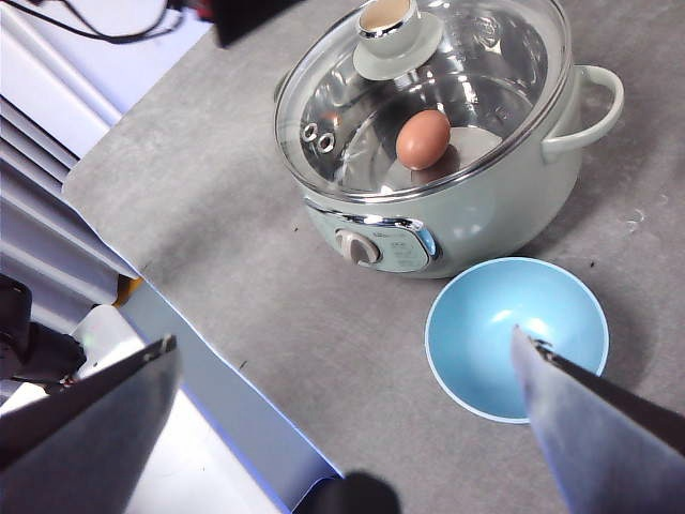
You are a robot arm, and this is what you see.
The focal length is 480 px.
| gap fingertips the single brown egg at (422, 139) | 31.7 cm |
